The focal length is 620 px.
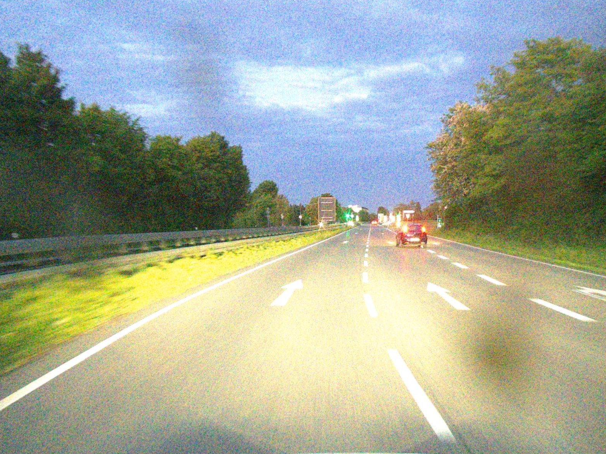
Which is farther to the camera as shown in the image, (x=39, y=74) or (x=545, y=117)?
(x=545, y=117)

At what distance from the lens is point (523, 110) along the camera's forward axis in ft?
158

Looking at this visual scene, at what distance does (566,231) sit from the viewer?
124 ft

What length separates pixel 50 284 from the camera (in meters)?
8.65

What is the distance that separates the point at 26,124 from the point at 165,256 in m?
22.3

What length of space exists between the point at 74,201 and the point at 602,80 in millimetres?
32592

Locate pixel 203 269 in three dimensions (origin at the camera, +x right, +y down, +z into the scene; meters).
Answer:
(-2.49, 1.00, 15.71)

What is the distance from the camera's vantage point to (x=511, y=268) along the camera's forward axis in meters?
21.1

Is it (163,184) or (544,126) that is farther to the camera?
(163,184)

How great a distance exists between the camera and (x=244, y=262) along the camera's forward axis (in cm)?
2075

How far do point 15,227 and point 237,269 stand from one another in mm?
20036

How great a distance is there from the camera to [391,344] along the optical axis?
7873mm

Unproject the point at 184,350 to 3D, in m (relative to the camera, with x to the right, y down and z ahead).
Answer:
(-1.39, 1.39, 7.42)

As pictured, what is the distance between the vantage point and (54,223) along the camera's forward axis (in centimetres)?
3938

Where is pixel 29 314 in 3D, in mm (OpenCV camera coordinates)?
(-3335, 1022, 7770)

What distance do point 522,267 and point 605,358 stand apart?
15542 millimetres

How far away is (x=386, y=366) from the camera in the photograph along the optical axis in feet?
21.8

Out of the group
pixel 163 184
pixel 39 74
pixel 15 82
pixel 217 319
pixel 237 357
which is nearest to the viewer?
pixel 237 357

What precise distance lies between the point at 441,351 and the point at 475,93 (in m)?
51.3

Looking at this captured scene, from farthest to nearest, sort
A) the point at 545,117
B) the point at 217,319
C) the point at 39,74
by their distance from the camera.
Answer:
the point at 545,117
the point at 39,74
the point at 217,319

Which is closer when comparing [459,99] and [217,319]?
[217,319]

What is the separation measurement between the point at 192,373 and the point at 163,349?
50.4 inches

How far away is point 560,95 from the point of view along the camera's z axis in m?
47.2
